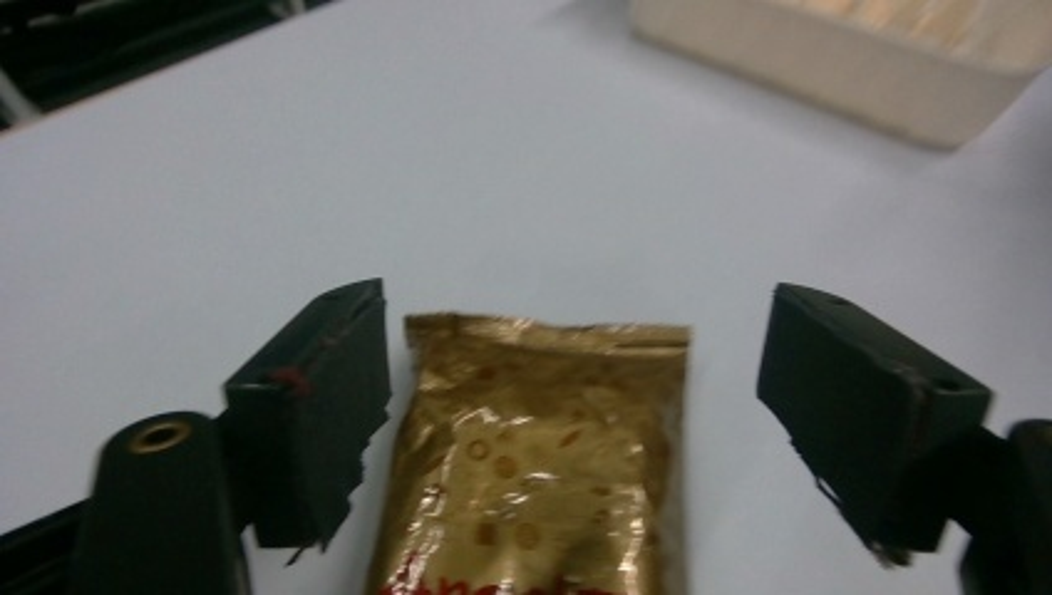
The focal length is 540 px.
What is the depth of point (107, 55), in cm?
146.5
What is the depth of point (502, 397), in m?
0.157
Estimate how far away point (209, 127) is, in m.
0.277
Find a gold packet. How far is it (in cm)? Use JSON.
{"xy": [539, 472], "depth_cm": 14.2}
